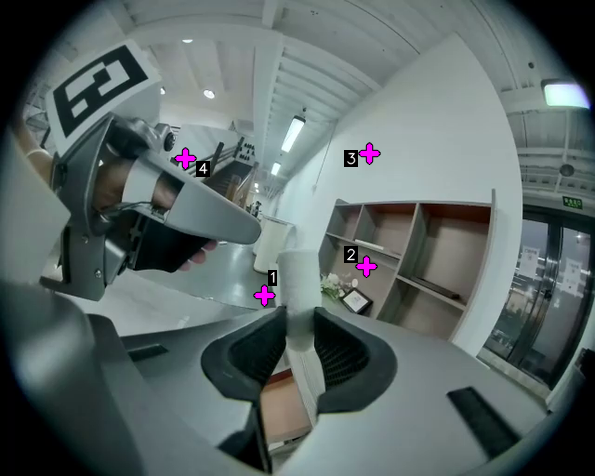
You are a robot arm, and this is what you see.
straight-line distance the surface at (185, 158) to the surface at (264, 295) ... 3.33 m.
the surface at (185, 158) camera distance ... 2.31 m.
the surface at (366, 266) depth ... 0.73 m.
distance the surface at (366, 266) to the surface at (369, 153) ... 0.87 m.
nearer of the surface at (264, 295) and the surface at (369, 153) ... The surface at (369, 153).
